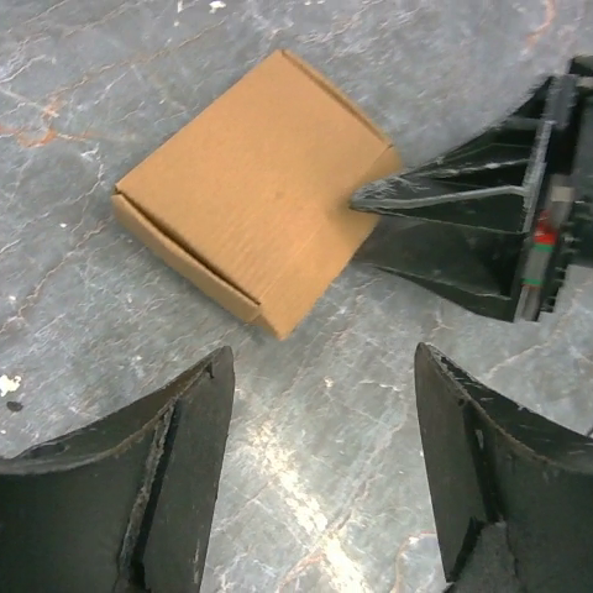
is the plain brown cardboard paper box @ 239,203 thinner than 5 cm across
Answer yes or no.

no

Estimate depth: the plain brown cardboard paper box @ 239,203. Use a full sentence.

The camera is separated from the plain brown cardboard paper box @ 239,203 by 22.7 cm.

